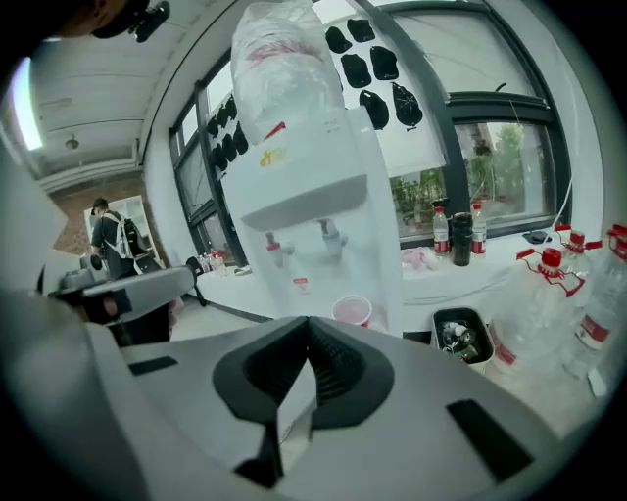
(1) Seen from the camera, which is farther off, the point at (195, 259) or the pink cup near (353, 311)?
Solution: the point at (195, 259)
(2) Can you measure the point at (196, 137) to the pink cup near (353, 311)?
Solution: 200.1 cm
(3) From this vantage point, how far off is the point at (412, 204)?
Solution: 72.9 cm
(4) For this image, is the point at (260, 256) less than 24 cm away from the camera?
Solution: no
